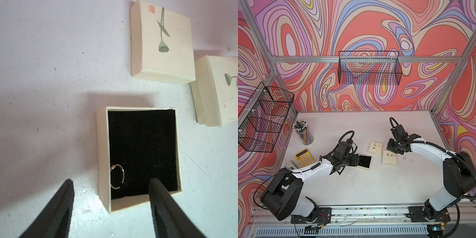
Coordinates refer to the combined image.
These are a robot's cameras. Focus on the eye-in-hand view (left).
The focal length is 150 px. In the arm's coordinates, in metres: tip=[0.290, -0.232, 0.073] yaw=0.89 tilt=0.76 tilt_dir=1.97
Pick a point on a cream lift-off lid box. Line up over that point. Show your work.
Cream lift-off lid box: at (103, 146)
Spot straight below the gripper: (87, 168)
Offset right in the image ≈ 0.009 m
Offset up in the image ≈ 0.022 m
Image right, in the arm's axes = (cos(yaw), sin(yaw)) = (cos(0.89), sin(0.89)) = (0.629, 0.777)
Image up, in the arm's axes = (-sin(yaw), cos(yaw)) = (-0.777, 0.629)
Move = offset right * image right + offset up * image up = 0.009 * (0.629, 0.777) + 0.022 * (-0.777, 0.629) = (-0.011, 0.021) m
New position = tip + move = (0.290, -0.232) + (-0.011, 0.021) = (0.279, -0.211) m
Length of the move = sqrt((-0.011)^2 + 0.021^2) = 0.024 m
Lined up before the move (within 0.02 m)? 0.024 >= 0.02, so no
